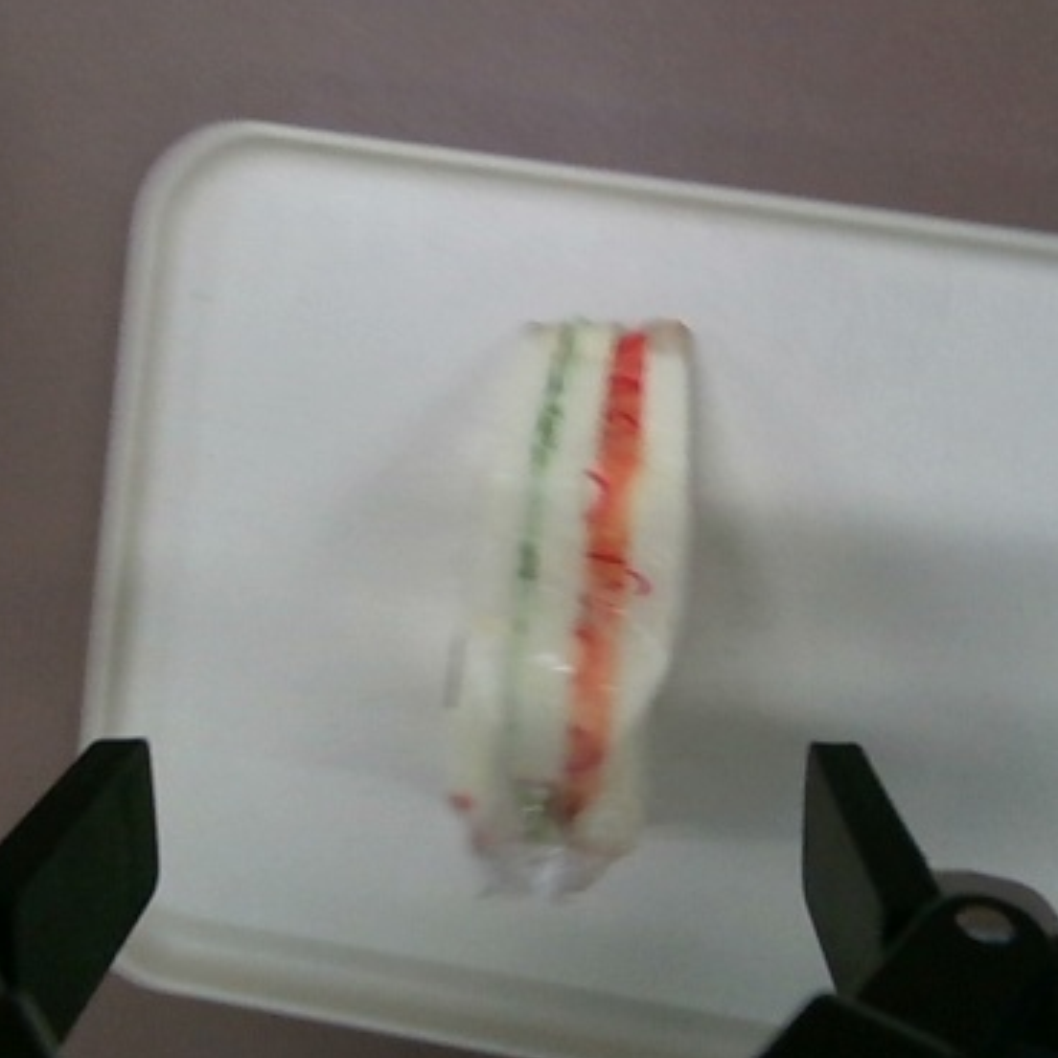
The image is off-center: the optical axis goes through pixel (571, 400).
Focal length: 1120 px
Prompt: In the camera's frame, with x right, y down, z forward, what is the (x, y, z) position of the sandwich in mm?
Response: 2, 45, 263

